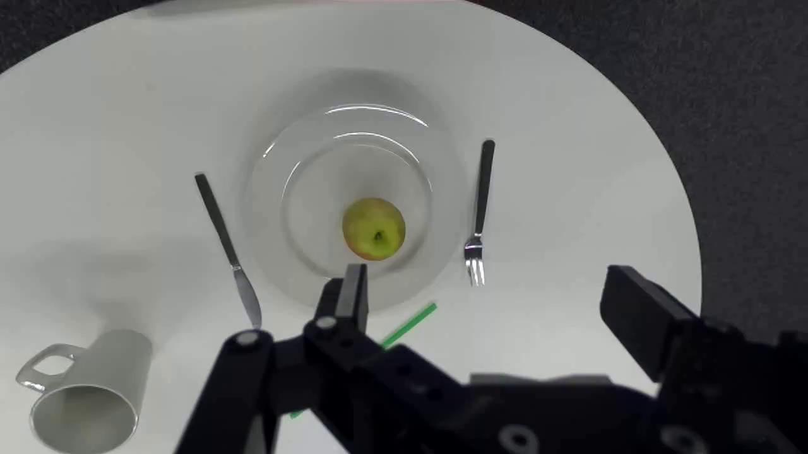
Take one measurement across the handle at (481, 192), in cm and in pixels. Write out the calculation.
Real span ≈ 11.6 cm
Edges: (476, 234), (489, 139)
Apparent span = √((489 - 476)² + (234 - 139)²) = 96 px
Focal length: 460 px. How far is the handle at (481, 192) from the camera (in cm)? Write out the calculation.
Depth = focal length · real span / apparent span = 460 · 11.6 / 96 = 55.6 cm
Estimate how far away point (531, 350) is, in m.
0.671
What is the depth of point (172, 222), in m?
0.477
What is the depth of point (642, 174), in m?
0.604
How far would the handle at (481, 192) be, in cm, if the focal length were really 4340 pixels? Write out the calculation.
Depth = focal length · real span / apparent span = 4340 · 11.6 / 96 = 524.4 cm
